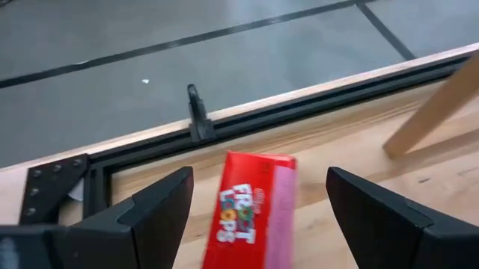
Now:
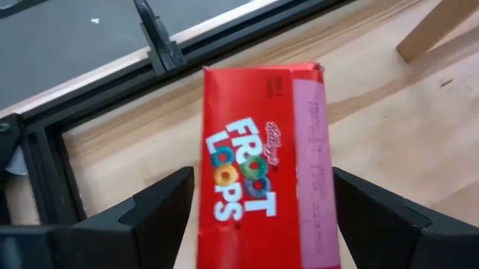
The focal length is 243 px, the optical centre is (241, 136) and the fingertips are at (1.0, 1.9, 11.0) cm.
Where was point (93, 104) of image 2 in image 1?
[139, 156]
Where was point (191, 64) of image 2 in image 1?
[219, 137]
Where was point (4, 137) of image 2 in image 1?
[75, 170]
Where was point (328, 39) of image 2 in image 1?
[326, 132]
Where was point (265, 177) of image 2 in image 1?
[250, 220]
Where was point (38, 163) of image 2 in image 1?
[92, 193]
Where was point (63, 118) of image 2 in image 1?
[116, 163]
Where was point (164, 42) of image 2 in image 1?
[202, 118]
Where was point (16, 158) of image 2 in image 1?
[78, 186]
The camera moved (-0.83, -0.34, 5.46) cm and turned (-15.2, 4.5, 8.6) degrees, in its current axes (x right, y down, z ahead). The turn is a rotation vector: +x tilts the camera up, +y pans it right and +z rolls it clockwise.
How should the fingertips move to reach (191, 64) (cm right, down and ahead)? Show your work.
In image 1: (219, 137)
Lens distortion: small
Without the rotation = (219, 137) rotated by (15.2, -4.5, -8.6) degrees = (194, 76)
Disparity in y = 76 - 64 = 12 px
Pixels from centre = 76 - 136 = -60 px
Depth = (focal length * move down - pixels from centre * move ahead) / disparity = (243 * (-0.34) - (-60) * 5.46) / 12 = (-82.62 - (-327.6)) / 12 = 244.98 / 12 = 20.4 cm
Right of the camera = (x - centre x) * depth / focal length = (191 - 241) * 20.4 / 243 = -4.2 cm
Down from the camera = (y - centre y) * depth / focal length = (64 - 136) * 20.4 / 243 = -6.0 cm
Offset = (right, down, depth) - fingertips = (-4.2, -6.0, 20.4) - (1.0, 1.9, 11.0) = (-5.2, -7.9, 9.4) cm
Is that point where the fingertips would close? no
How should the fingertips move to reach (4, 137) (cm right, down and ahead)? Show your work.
In image 1: (75, 170)
Lens distortion: small
Without the rotation = (75, 170) rotated by (15.2, -4.5, -8.6) degrees = (51, 133)
Disparity in x = 51 - 4 = 47 px
Pixels from centre = 51 - 241 = -190 px
Depth = (focal length * move right - pixels from centre * move ahead) / disparity = (243 * (-0.83) - (-190) * 5.46) / 47 = (-201.69 - (-1037.4)) / 47 = 835.71 / 47 = 17.8 cm
Right of the camera = (x - centre x) * depth / focal length = (4 - 241) * 17.8 / 243 = -17.4 cm
Down from the camera = (y - centre y) * depth / focal length = (137 - 136) * 17.8 / 243 = 0.1 cm
Offset = (right, down, depth) - fingertips = (-17.4, 0.1, 17.8) - (1.0, 1.9, 11.0) = (-18.4, -1.8, 6.8) cm
Is that point where the fingertips would close? no
